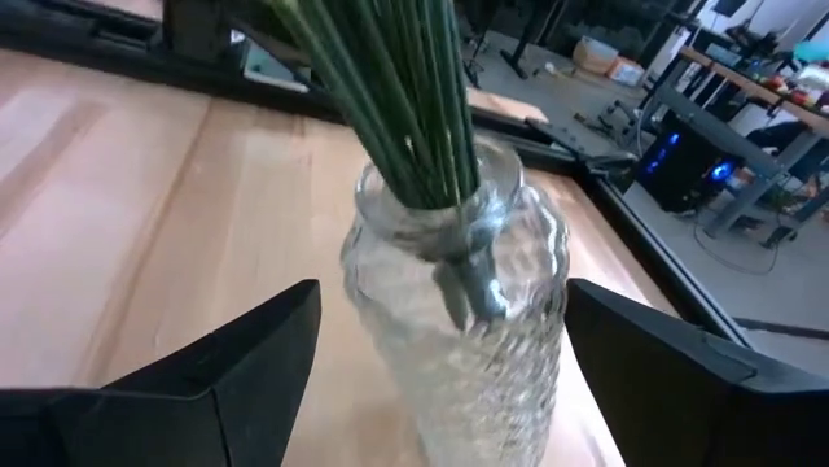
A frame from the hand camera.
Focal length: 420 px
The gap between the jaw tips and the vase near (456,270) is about 0.015 metres.
